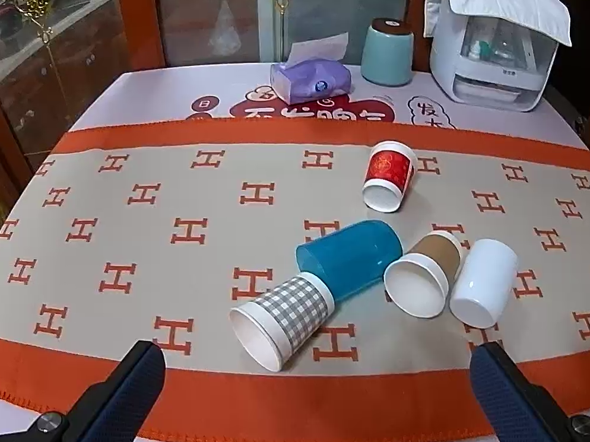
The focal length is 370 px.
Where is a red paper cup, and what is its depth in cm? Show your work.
Location: (392, 165)
Edge pixels: (366, 171), (409, 181)
Apparent span = √((409 - 366)² + (181 - 171)²) = 44 px
Physical span ≈ 5.7 cm
Depth = focal length × physical span / apparent span = 370 × 5.7 / 44 = 47.9 cm
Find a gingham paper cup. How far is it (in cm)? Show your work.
Location: (273, 326)
Edge pixels: (261, 295), (308, 338)
Apparent span = √((308 - 261)² + (338 - 295)²) = 64 px
Physical span ≈ 5.8 cm
Depth = focal length × physical span / apparent span = 370 × 5.8 / 64 = 33.5 cm
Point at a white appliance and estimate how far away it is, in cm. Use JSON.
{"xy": [497, 31], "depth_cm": 58.1}
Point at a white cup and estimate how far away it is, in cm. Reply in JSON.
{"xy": [487, 274], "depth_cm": 35.9}
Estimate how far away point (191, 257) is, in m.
0.426
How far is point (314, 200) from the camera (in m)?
0.493
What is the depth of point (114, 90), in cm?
71.6
